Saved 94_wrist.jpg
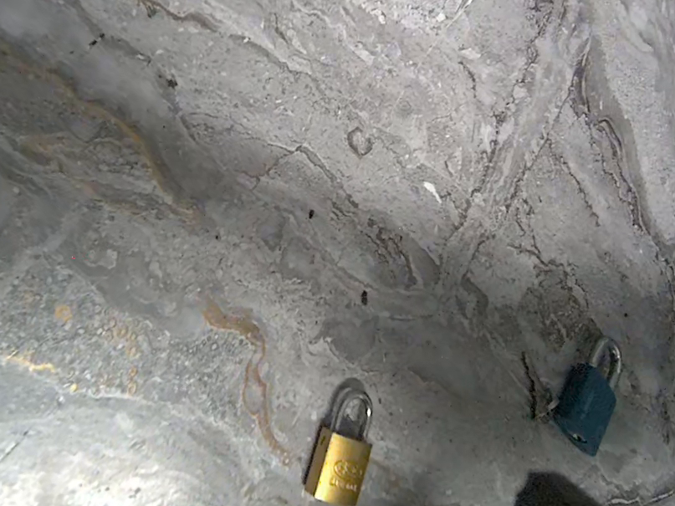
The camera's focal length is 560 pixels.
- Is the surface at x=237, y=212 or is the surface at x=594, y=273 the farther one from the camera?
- the surface at x=594, y=273
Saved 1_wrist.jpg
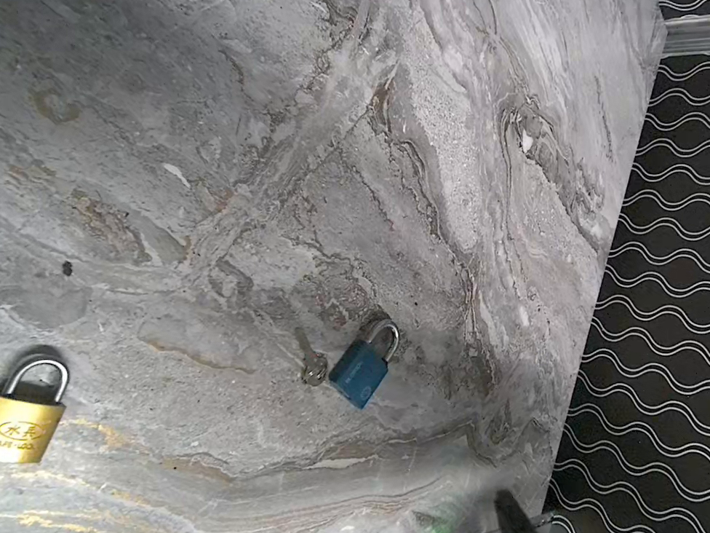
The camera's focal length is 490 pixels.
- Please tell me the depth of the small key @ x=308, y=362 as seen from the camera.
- 33.9 cm
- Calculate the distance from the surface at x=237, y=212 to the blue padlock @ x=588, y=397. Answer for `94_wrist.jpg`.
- 24.6 cm
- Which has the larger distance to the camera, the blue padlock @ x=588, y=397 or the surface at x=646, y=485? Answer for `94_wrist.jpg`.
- the surface at x=646, y=485
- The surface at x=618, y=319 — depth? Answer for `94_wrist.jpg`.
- 40.0 cm
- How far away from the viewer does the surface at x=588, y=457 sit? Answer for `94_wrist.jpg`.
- 38.5 cm
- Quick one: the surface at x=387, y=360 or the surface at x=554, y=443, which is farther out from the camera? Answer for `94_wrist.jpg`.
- the surface at x=554, y=443
